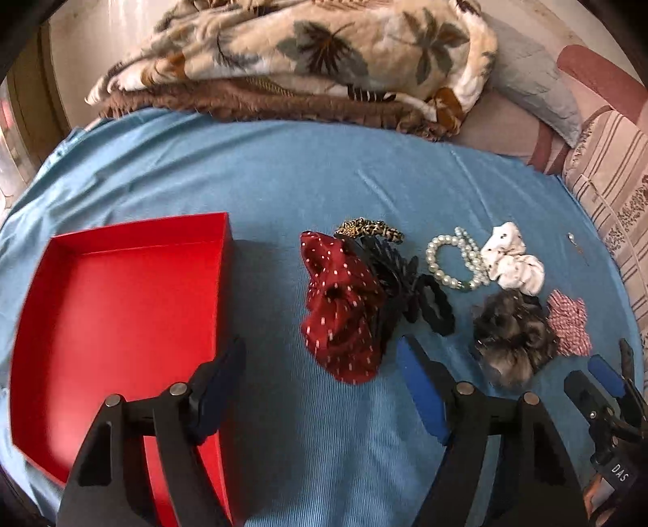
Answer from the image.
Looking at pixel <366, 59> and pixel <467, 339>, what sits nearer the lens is pixel <467, 339>.
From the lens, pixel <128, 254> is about 0.193 meters away.
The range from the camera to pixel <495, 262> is 0.219 meters.
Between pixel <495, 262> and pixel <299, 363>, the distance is 0.220 meters.
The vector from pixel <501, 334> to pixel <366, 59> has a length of 0.401 meters.
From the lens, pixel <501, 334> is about 0.152 meters away.
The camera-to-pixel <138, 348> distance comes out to 0.149 meters.
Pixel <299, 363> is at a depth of 0.168 meters.
